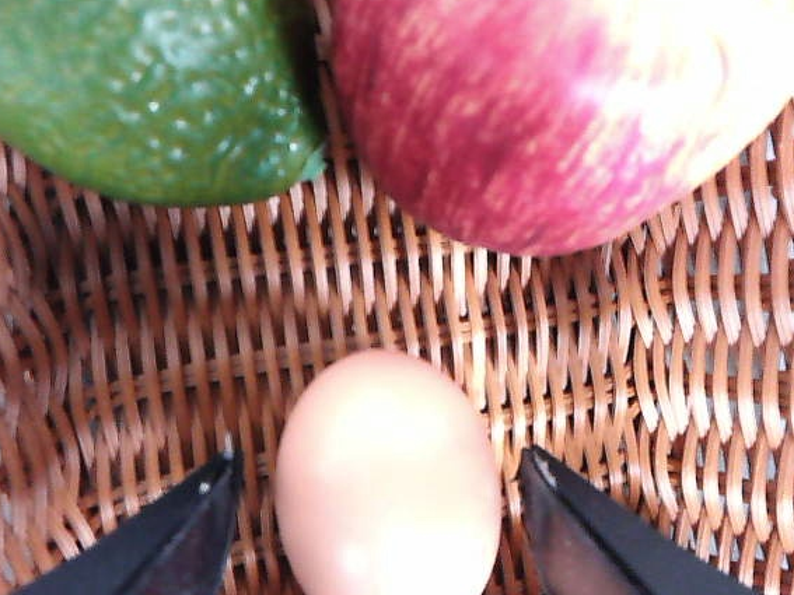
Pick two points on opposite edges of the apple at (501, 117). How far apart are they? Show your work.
Physical size ≈ 6.1 cm
Opposite edges: (346, 117), (776, 117)
Apparent size = 776 - 346 = 430 px
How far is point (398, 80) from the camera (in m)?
0.08
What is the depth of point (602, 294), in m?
0.15
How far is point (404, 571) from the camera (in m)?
0.11
